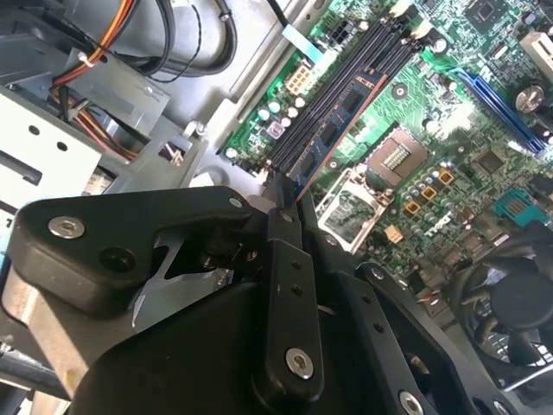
> Does the processor chip at (400, 155) fit in 3 cm of space side to side? Answer yes or no.
No.
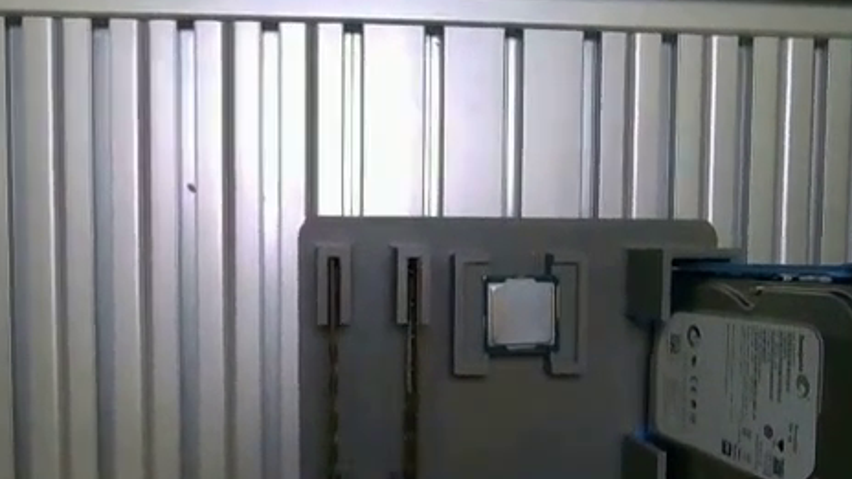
> Does the square silver processor at (520, 303) fit in 5 cm of space side to side? Answer yes or no.
Yes.
